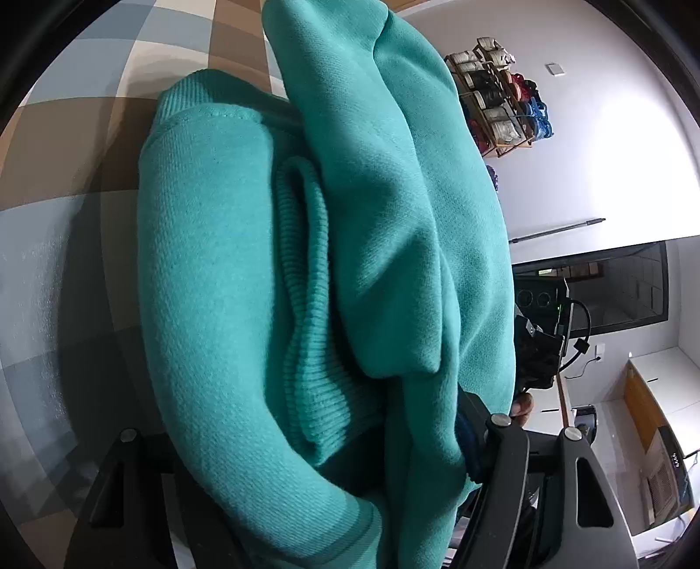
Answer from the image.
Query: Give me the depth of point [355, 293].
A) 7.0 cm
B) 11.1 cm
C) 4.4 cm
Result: A
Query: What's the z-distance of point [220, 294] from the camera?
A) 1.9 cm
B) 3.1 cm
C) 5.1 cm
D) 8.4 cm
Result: C
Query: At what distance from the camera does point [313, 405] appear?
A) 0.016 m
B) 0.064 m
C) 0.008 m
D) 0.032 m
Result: B
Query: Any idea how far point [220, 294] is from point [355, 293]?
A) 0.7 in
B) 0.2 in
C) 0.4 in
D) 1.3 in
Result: D
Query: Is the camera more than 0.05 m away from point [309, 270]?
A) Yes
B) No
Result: A
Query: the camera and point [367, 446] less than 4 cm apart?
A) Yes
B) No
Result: B
